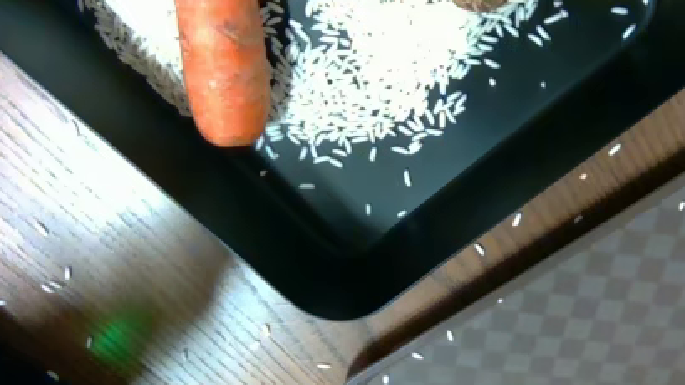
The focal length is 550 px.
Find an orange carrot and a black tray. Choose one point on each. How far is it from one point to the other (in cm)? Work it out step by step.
Orange carrot: at (221, 29), depth ≈ 17.5 cm
Black tray: at (340, 256), depth ≈ 24.2 cm
Gap across the image ≈ 8.0 cm
Depth gap = 24.2 - 17.5 = 6.7 cm
Straight-line distance = √(gap across the image² + depth gap²) = √(8.0² + 6.7²) = 10.4 cm
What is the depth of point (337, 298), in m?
0.220
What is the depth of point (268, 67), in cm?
19.2
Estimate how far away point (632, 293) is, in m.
0.259
